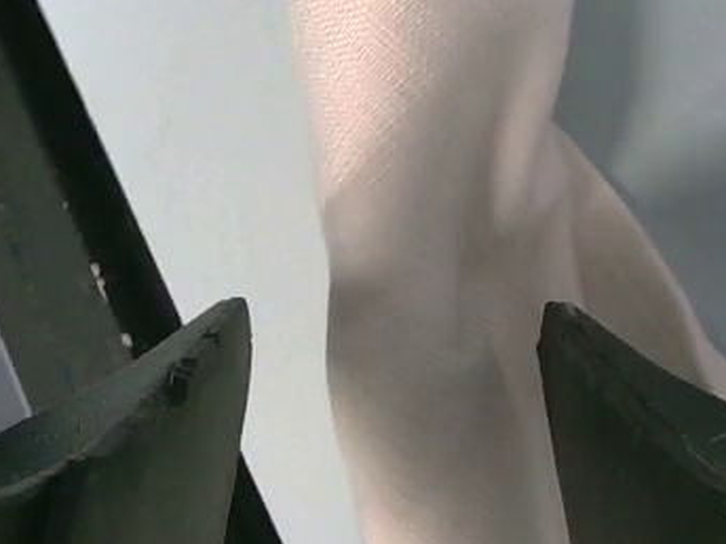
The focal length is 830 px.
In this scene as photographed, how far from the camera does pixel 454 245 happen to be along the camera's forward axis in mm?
133

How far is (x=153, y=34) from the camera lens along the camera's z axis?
0.250m

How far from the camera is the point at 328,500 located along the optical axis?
0.242 meters

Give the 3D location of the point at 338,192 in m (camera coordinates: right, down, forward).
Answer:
(-0.004, -0.013, 0.134)

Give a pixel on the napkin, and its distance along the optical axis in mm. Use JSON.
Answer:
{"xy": [425, 133], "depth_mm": 126}

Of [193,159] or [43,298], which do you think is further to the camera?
[43,298]

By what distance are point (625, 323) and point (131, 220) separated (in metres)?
0.215

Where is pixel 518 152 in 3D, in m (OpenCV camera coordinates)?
(0.024, -0.019, 0.128)

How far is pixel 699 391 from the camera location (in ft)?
0.323

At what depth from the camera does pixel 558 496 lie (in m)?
0.141

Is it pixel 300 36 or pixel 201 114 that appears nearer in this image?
pixel 300 36

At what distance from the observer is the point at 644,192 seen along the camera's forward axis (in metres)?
0.140

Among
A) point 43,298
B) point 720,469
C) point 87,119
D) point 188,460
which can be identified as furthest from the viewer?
point 43,298

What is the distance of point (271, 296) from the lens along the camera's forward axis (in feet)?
0.776

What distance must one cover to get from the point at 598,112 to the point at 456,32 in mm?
36

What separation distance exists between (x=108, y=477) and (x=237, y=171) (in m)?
0.161

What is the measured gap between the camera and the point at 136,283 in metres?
0.311

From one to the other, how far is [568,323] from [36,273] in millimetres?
285
